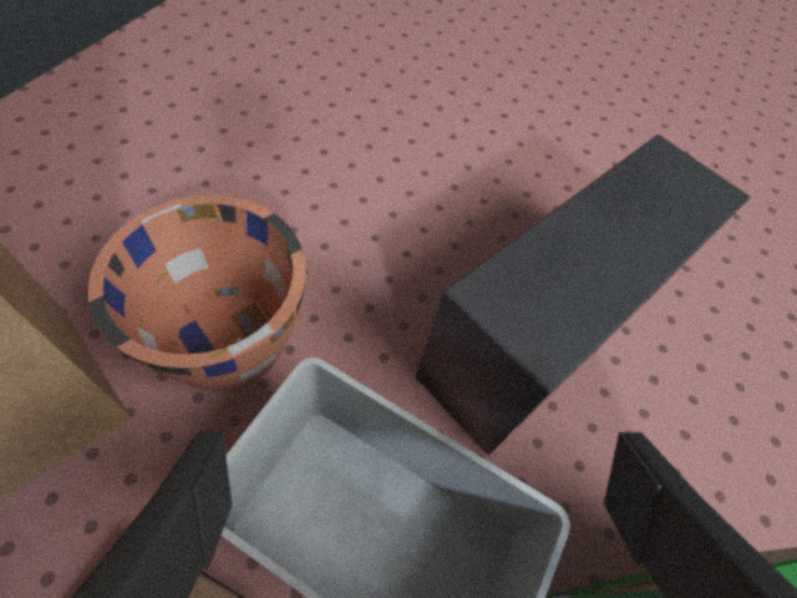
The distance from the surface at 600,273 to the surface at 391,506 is 119 millimeters.
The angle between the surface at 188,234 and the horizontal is 79°.
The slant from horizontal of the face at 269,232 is 82°.
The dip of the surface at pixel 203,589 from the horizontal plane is 0°.
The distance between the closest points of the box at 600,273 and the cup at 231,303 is 49 millimeters.
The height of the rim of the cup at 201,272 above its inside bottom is 50 millimeters.
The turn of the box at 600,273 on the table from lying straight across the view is 42°.
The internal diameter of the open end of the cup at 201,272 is 65 millimeters.
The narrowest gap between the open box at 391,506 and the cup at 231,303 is 13 millimeters.
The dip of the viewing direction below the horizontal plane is 58°.
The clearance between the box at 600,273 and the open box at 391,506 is 21 millimeters.
